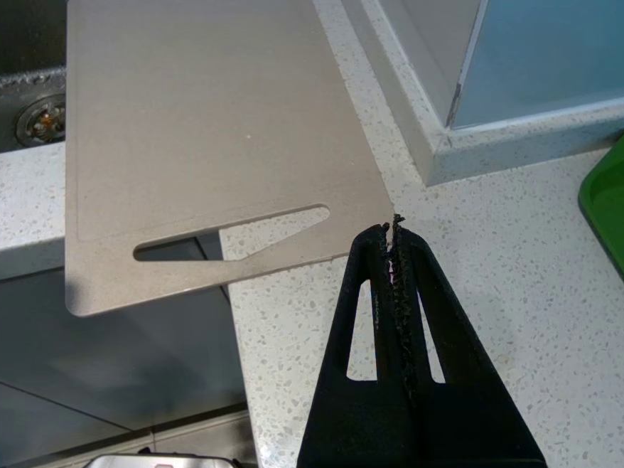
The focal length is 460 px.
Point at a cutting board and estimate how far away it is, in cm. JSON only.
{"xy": [215, 144], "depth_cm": 39.6}
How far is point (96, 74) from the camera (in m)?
0.433
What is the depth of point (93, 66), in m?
0.437
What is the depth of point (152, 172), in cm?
38.2
